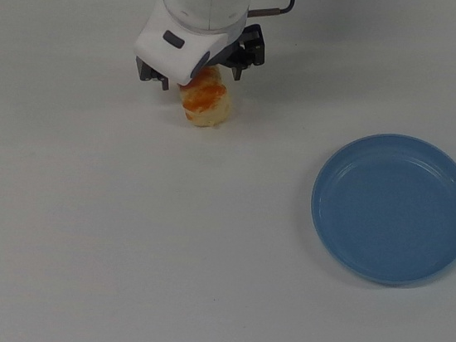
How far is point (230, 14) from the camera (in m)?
0.716
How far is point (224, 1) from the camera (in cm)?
67.5
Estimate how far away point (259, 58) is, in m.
0.903
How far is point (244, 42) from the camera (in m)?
0.865
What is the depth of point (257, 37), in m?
0.864
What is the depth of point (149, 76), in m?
0.874
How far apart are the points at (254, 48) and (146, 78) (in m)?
0.134
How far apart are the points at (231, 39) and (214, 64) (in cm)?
6.6
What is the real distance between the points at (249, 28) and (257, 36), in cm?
1.4
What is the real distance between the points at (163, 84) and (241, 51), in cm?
10.4
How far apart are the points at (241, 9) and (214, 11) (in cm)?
3.9
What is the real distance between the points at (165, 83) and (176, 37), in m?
0.183
